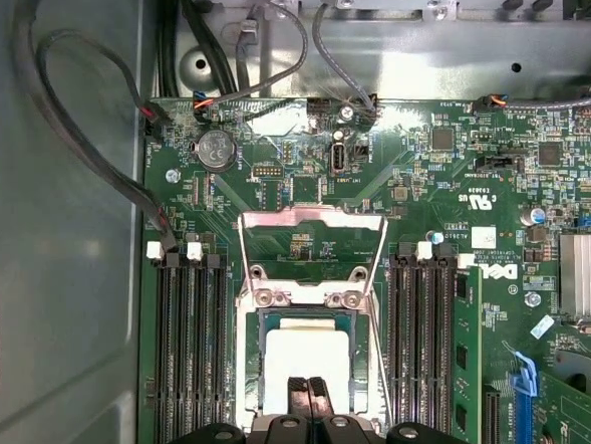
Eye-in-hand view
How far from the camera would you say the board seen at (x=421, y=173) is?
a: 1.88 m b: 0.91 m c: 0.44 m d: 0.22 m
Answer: d
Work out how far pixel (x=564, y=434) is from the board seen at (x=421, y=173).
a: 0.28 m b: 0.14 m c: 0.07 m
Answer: b
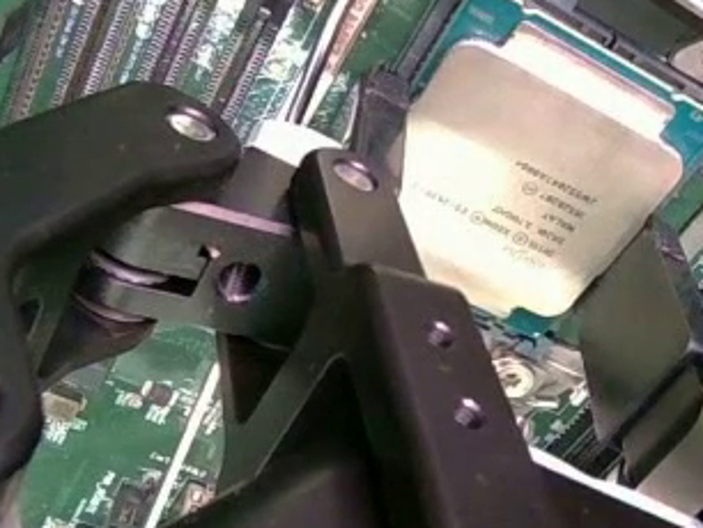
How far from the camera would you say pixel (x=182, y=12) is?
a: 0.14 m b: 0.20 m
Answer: a
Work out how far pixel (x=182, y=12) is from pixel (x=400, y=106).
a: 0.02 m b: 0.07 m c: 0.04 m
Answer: c
